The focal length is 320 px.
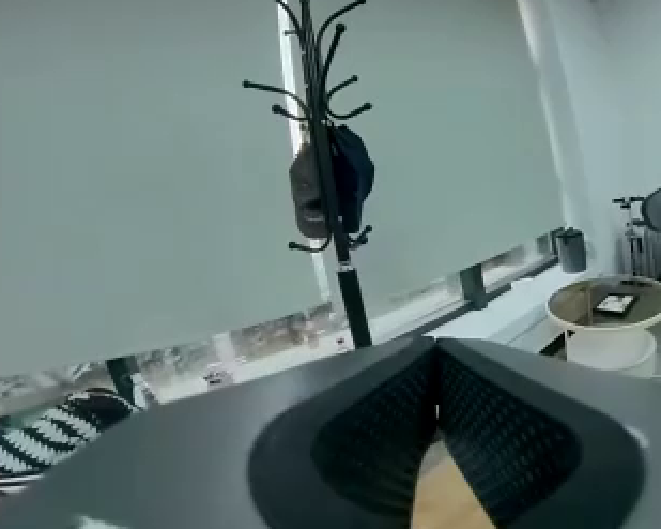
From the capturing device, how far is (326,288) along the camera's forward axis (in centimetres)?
138.8

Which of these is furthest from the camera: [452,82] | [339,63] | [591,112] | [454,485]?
[591,112]

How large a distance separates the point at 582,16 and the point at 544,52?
29.98 inches

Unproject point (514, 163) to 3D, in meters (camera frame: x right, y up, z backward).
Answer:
(1.087, 0.585, -1.648)

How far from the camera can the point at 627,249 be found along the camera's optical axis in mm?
1697

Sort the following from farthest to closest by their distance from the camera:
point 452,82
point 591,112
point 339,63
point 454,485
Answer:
point 591,112, point 452,82, point 339,63, point 454,485

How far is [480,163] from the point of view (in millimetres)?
1566

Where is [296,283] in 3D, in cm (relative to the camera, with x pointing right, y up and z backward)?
(-13.5, -7.6, -134.8)

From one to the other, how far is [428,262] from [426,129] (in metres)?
0.67

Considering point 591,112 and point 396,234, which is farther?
point 591,112

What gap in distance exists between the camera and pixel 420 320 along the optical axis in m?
1.72

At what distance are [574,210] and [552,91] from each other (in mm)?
898

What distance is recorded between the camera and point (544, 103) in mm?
1714

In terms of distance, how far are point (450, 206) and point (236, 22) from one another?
4.268ft

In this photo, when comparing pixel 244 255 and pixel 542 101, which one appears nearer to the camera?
pixel 244 255

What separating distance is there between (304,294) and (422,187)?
0.72m

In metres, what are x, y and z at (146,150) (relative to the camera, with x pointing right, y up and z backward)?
(-0.683, 0.368, -1.127)

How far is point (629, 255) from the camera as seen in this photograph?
1.68 m

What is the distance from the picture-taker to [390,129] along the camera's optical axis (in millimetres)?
1383

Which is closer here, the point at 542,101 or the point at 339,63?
the point at 339,63

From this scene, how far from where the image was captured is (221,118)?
1.19 metres

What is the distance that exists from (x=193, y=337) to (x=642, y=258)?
2704 millimetres

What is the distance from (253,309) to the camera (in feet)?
4.30
